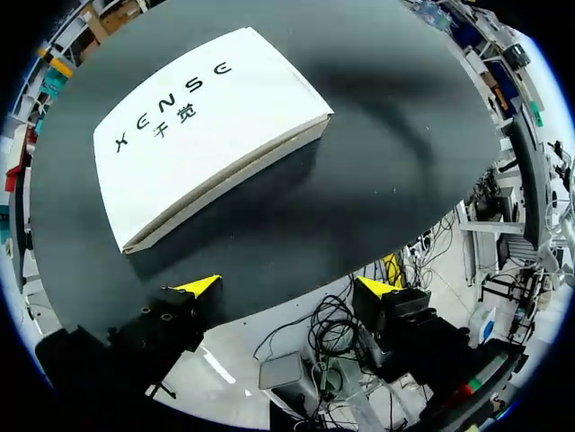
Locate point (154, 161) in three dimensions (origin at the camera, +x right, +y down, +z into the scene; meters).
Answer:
(-0.098, -0.037, 0.110)

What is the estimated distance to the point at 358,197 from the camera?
16.3 cm

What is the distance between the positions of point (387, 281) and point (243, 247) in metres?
0.977

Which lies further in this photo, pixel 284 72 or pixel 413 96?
pixel 413 96

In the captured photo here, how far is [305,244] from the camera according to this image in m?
0.158

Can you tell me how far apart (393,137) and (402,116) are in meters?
0.037

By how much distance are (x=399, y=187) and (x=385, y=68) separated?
0.161 meters

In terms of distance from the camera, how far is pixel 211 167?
0.113m

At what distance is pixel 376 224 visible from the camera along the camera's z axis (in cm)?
16.5

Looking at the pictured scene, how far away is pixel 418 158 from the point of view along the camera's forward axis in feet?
0.552

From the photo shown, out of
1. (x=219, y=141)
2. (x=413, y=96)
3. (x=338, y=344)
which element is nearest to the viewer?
(x=219, y=141)

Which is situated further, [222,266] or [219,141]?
[222,266]

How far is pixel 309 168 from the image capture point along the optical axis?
0.160 m

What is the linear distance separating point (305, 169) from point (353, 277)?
2.650 ft

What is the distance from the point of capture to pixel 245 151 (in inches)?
4.49

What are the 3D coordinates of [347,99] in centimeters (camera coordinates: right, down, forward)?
(5.9, -11.5, 16.3)

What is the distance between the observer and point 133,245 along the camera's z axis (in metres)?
0.112
